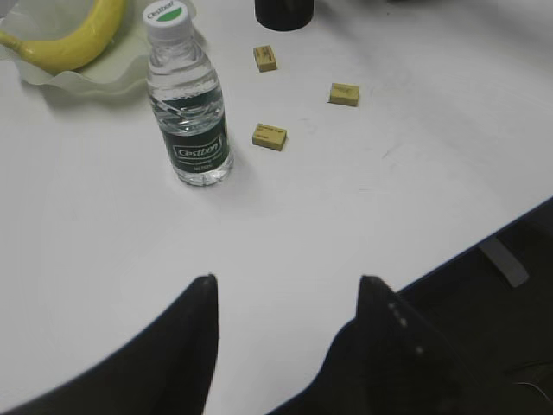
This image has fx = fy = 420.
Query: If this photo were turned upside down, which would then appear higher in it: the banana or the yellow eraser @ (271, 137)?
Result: the yellow eraser
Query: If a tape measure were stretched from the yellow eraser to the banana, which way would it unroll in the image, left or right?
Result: left
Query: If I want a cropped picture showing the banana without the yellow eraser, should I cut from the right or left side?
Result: right
